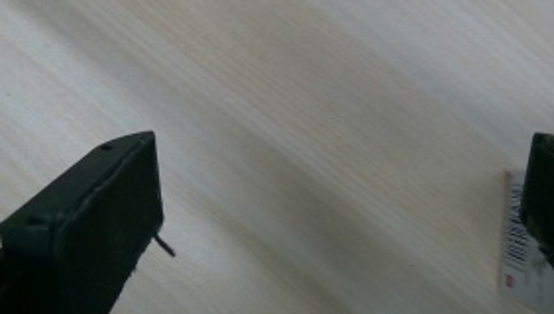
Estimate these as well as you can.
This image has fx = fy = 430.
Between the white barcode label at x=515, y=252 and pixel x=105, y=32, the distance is 0.172 meters.
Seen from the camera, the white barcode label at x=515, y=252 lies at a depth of 0.153 meters.
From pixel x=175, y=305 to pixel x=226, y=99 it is 0.077 meters.
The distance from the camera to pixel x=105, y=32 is 0.161 meters.
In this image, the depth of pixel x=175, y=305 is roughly 0.160 meters.
